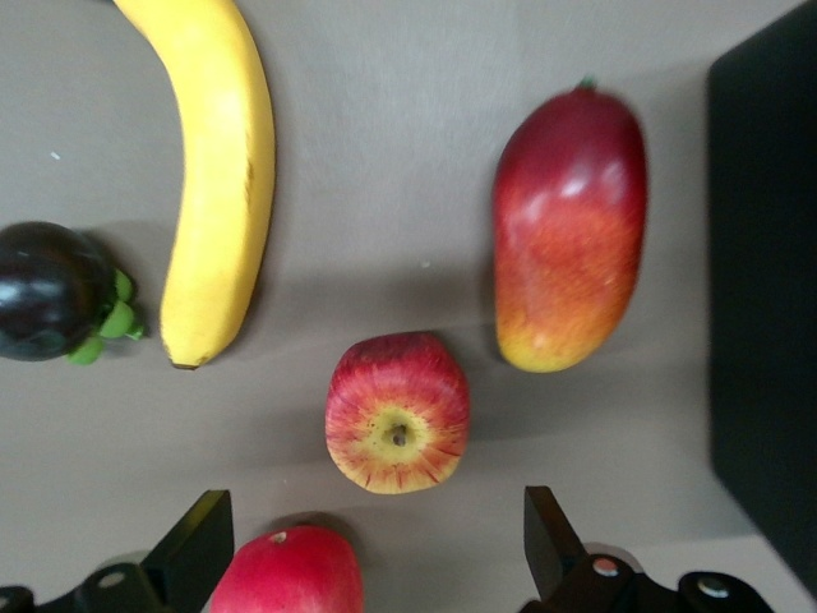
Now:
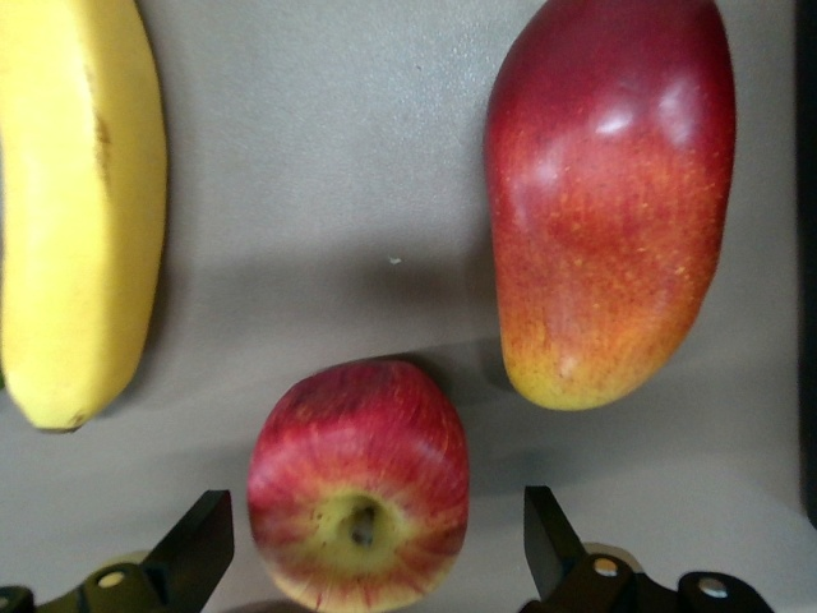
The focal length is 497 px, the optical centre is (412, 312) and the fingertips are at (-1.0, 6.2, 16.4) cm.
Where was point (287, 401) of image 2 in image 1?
[352, 353]
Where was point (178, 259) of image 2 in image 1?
[273, 255]
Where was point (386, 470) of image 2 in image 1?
[419, 395]
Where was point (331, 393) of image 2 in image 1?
[382, 349]
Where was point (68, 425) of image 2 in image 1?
[195, 363]
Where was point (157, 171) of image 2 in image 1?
[269, 196]
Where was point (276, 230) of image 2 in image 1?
[344, 237]
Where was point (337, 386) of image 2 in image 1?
[385, 345]
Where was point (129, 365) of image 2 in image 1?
[236, 327]
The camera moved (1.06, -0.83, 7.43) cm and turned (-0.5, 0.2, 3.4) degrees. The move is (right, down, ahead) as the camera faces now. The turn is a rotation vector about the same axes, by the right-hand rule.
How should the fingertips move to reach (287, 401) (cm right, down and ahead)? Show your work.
Same point in image 1: (352, 353)
Lens distortion: small
Corrected for the turn = (352, 353) rotated by (0.5, -0.2, -3.4) degrees = (353, 352)
Disparity in x = 353 - 287 = 66 px
Pixels from centre = 353 - 412 = -59 px
Depth = (focal length * move right - pixels from centre * move ahead) / disparity = (497 * 1.06 - (-59) * 7.43) / 66 = (526.82 - (-438.37)) / 66 = 965.19 / 66 = 14.6 cm
Right of the camera = (x - centre x) * depth / focal length = (287 - 412) * 14.6 / 497 = -3.7 cm
Down from the camera = (y - centre y) * depth / focal length = (401 - 312) * 14.6 / 497 = 2.6 cm
From the fingertips = (right, down, depth) - fingertips = (-3.7, 2.6, 14.6) - (-1.0, 6.2, 16.4) = (-2.7, -3.6, -1.8) cm
Would the fingertips close on that exact spot? no
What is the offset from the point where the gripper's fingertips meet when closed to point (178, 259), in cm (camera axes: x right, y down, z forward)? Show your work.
Same point in image 1: (273, 255)
Lens distortion: small
Corrected for the turn = (273, 255) rotated by (0.5, -0.2, -3.4) degrees = (268, 259)
Disparity in x = 268 - 178 = 90 px
Pixels from centre = 268 - 412 = -144 px
Depth = (focal length * move right - pixels from centre * move ahead) / disparity = (497 * 1.06 - (-144) * 7.43) / 90 = (526.82 - (-1069.92)) / 90 = 1596.74 / 90 = 17.7 cm
Right of the camera = (x - centre x) * depth / focal length = (178 - 412) * 17.7 / 497 = -8.3 cm
Down from the camera = (y - centre y) * depth / focal length = (259 - 312) * 17.7 / 497 = -1.9 cm
From the fingertips = (right, down, depth) - fingertips = (-8.3, -1.9, 17.7) - (-1.0, 6.2, 16.4) = (-7.3, -8.1, 1.3) cm
Would the fingertips close on that exact spot? no
